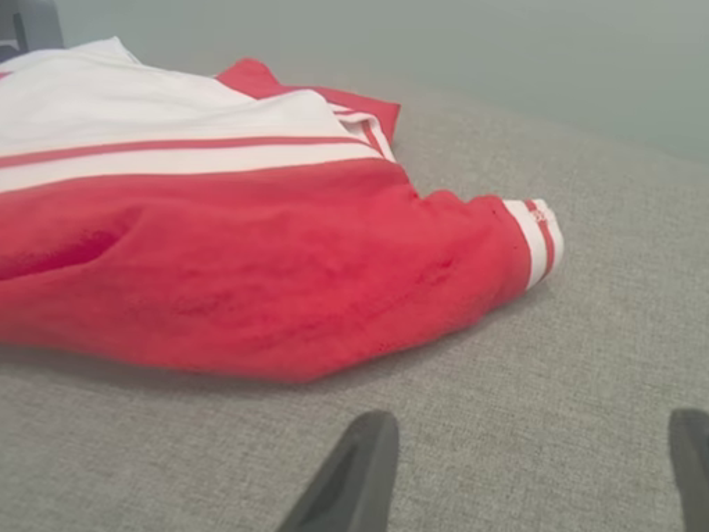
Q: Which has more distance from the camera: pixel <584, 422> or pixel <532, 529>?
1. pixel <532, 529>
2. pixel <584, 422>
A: 2
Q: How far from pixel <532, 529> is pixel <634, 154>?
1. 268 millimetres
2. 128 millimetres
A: 1
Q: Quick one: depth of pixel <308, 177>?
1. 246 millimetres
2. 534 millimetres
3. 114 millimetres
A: 1
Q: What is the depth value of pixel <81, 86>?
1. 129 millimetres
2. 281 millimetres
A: 2
